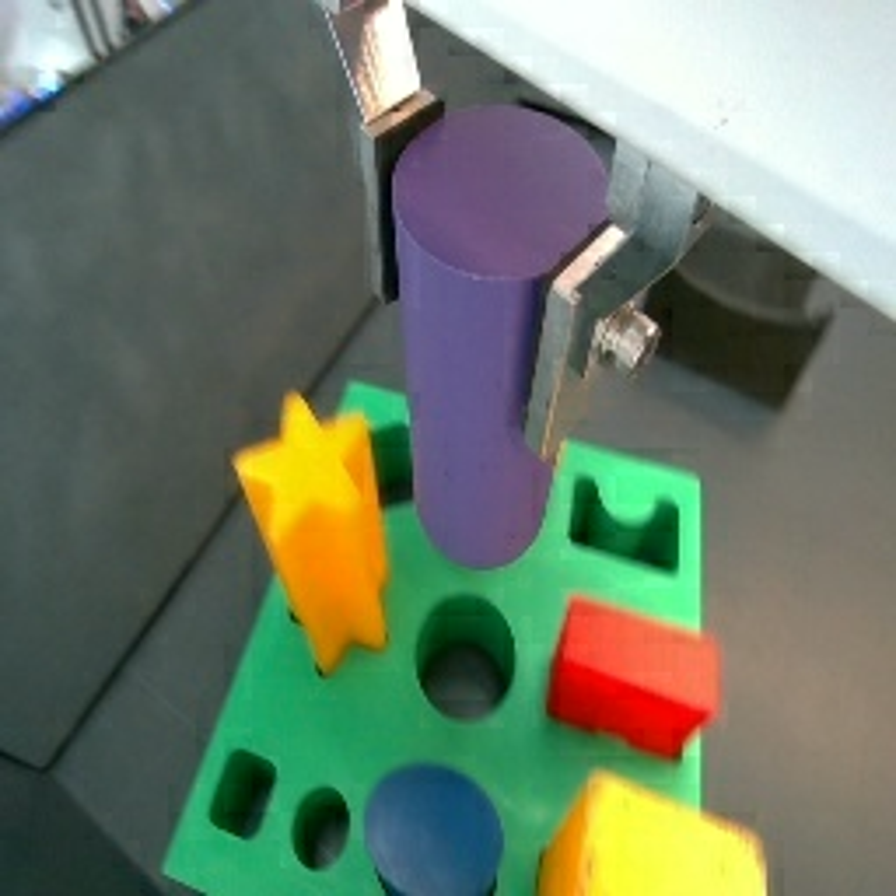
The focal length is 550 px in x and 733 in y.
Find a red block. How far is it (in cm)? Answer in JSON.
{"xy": [635, 673], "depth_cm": 22.6}
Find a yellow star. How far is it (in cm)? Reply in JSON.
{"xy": [313, 526], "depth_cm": 21.7}
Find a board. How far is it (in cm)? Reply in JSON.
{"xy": [288, 719], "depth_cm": 26.9}
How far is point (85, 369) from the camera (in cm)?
33.1
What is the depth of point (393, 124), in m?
0.138
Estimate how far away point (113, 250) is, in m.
0.346
